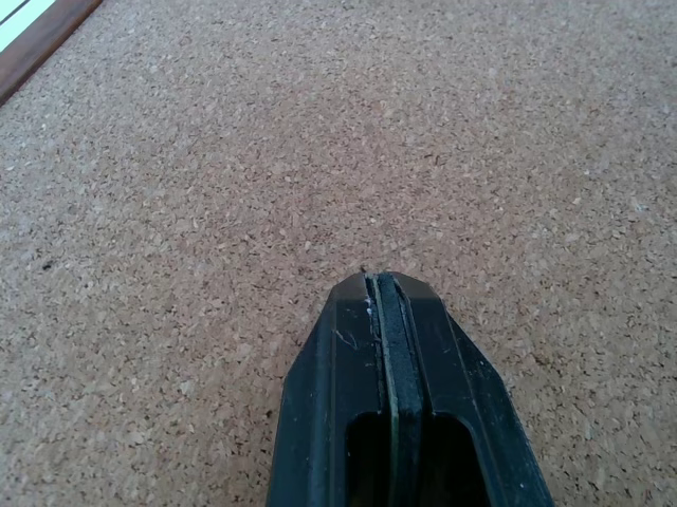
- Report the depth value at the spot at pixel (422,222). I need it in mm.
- 117 mm
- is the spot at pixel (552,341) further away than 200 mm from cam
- no
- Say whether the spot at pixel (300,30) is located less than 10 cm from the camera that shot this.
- no
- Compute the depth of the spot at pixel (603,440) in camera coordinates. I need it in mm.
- 87 mm
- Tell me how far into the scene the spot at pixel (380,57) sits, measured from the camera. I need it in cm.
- 15.6 cm
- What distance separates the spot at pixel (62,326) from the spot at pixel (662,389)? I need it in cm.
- 14.3 cm
